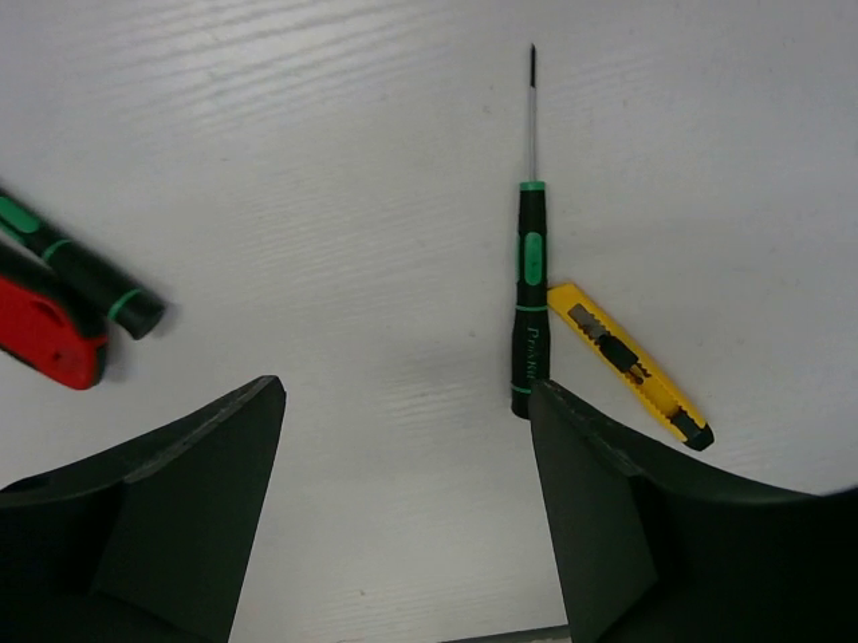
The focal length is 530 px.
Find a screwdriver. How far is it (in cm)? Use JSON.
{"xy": [531, 338], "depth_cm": 21.5}
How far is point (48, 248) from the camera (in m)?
0.212
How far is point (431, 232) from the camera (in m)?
0.215
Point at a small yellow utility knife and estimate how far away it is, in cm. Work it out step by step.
Location: (587, 320)
Edges: (620, 377), (645, 353)
Size in pixels = sqrt((645 - 620)**2 + (377 - 353)**2) = 35 px
Real size ~ 1.5 cm
Distance from the camera = focal length * real size / size in pixels = 530 * 1.5 / 35 = 22.7 cm
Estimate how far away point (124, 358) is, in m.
0.238
